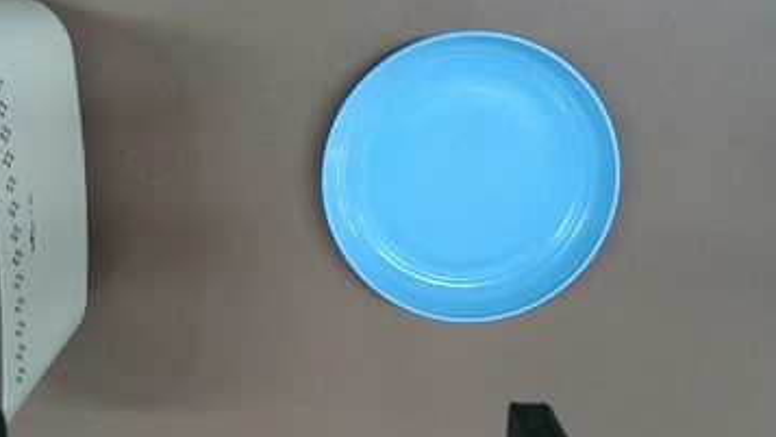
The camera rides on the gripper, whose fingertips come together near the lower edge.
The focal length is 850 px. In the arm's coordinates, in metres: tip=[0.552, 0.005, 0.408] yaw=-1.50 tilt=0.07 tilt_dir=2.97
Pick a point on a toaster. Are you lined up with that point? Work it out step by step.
Toaster: pixel (16, 209)
Spot straight below the gripper: (313, 101)
Offset right in the image ≈ -0.154 m
Offset up in the image ≈ -0.031 m
Image right, in the arm's axes = (cos(yaw), sin(yaw)) = (cos(-1.50), sin(-1.50)) = (0.071, -0.997)
Image up, in the arm's axes = (-sin(yaw), cos(yaw)) = (0.997, 0.071)
Move = offset right * image right + offset up * image up = -0.154 * (0.071, -0.997) + (-0.031) * (0.997, 0.071) = (-0.042, 0.151) m
Goal = tip + move = (0.552, 0.005) + (-0.042, 0.151) = (0.510, 0.156) m
Length of the move = sqrt((-0.042)^2 + 0.151^2) = 0.157 m
Lined up (within 0.02 m)? 0.157 >= 0.02, so no
